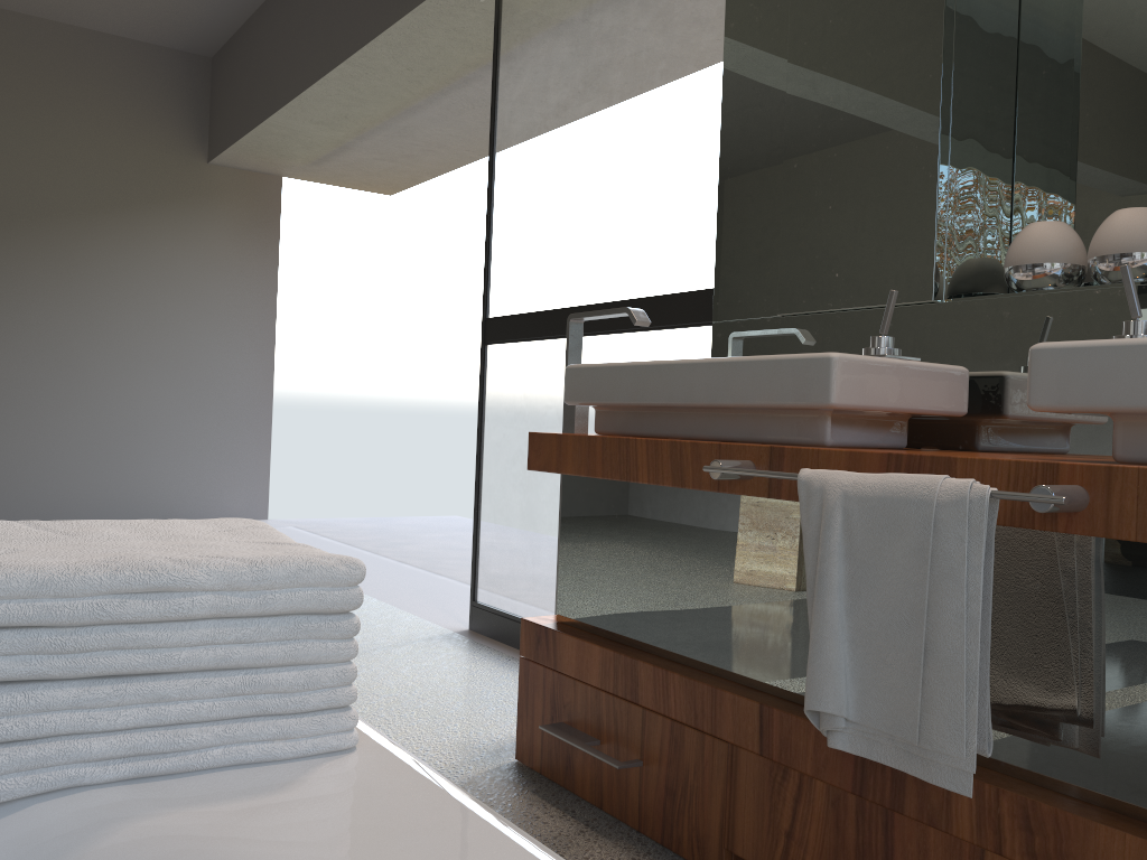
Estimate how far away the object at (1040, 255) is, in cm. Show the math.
Edge pixels: (1004, 259), (1086, 259)
Real size ≈ 14.7 cm
Size in pixels = 1086 - 1004 = 82 px
Focal length ≈ 990 px
Distance = focal length · real size / size in pixels = 990 · 14.7 / 82 = 177.5 cm
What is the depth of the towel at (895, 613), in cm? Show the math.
Edge pixels: (924, 473), (924, 781)
Real size ≈ 39.1 cm
Size in pixels = 781 - 473 = 308 px
Distance = focal length · real size / size in pixels = 990 · 39.1 / 308 = 125.7 cm
